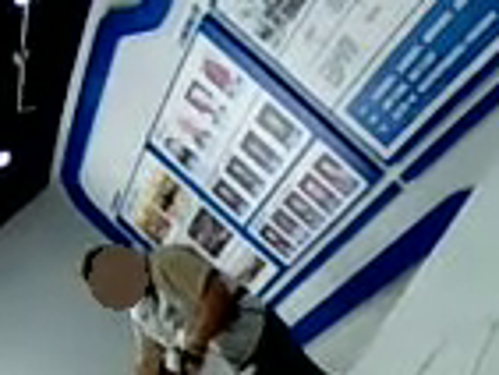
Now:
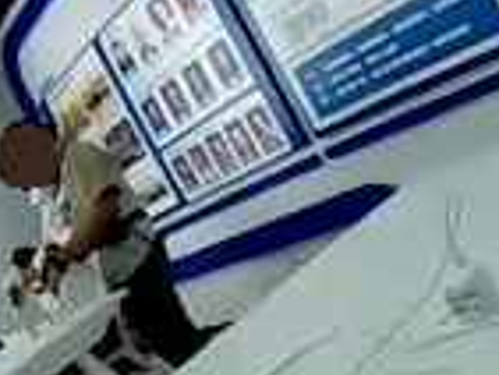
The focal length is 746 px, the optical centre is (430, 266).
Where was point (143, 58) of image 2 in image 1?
[199, 145]
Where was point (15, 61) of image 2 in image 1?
[79, 188]
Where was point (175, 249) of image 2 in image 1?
[290, 314]
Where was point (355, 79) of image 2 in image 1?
[405, 99]
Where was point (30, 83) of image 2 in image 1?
[100, 203]
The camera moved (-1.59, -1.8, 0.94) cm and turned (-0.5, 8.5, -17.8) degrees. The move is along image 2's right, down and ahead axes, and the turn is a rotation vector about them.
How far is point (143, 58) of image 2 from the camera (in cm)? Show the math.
In image 1: (199, 145)
Lens distortion: too large to triangulate
Estimated depth ≈ 351.2 cm
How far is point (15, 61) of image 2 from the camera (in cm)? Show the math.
In image 1: (79, 188)
Lens distortion: too large to triangulate
Estimated depth ≈ 426.9 cm
